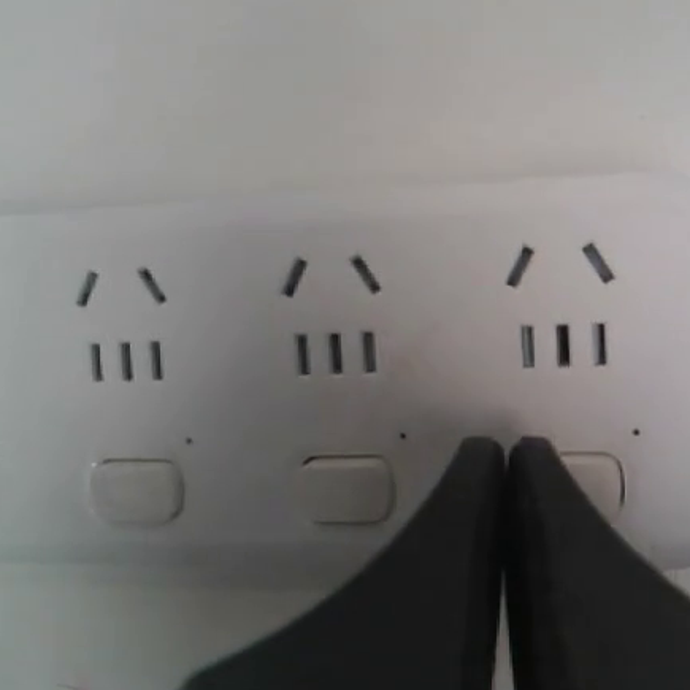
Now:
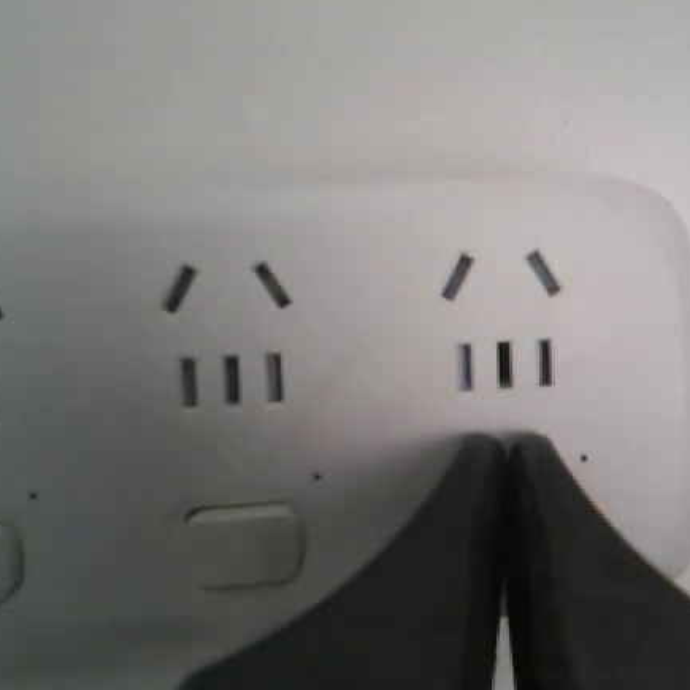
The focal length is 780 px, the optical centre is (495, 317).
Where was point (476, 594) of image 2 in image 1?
on the gripper
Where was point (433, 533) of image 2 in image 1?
on the gripper
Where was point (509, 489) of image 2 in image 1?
on the gripper
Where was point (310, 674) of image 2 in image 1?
on the gripper
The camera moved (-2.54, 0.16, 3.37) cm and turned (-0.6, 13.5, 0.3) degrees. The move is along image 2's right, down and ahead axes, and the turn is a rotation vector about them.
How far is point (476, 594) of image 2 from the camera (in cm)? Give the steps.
Match in image 1: it moves with the camera, so can't triangulate
Depth ~ 7.6 cm
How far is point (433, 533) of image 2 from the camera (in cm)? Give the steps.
Match in image 1: it moves with the camera, so can't triangulate
Depth ~ 8.6 cm
